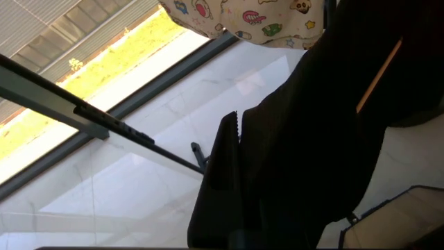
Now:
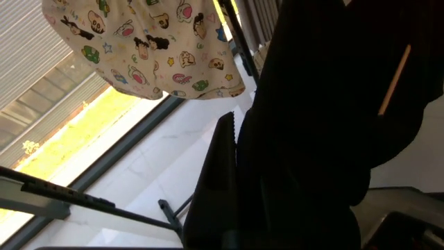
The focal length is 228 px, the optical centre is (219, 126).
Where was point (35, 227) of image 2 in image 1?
[79, 141]
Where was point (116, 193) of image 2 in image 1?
[153, 126]
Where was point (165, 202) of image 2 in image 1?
[197, 146]
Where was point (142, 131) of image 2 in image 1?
[183, 69]
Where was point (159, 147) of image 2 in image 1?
[198, 89]
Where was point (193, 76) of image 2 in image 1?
[267, 17]
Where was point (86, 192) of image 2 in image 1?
[124, 119]
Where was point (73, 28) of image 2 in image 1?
out of view
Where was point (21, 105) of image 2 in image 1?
[68, 22]
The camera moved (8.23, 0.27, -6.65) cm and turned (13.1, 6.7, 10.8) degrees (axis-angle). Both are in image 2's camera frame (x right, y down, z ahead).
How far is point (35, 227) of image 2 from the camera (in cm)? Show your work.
In image 1: (79, 141)
Lens distortion: small
Without the rotation = (79, 141) rotated by (-13.1, -6.7, -10.8) degrees = (41, 232)
Parallax in x = 41 - 35 = 6 px, too small to triangulate
Depth ≈ 146.6 cm
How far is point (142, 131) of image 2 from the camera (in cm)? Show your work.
In image 1: (183, 69)
Lens distortion: small
Without the rotation = (183, 69) rotated by (-13.1, -6.7, -10.8) degrees = (151, 131)
Parallax in x = 151 - 142 = 9 px, too small to triangulate
Depth ≈ 159.5 cm
